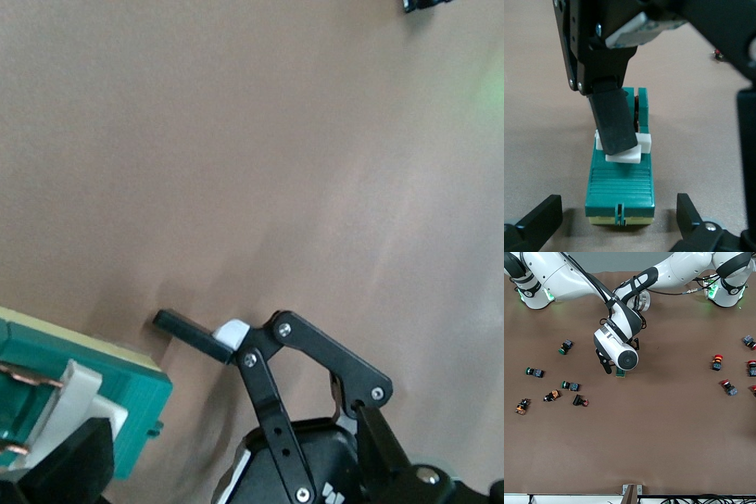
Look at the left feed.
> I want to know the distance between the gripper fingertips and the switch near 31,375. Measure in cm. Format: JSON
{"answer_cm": 7.4}
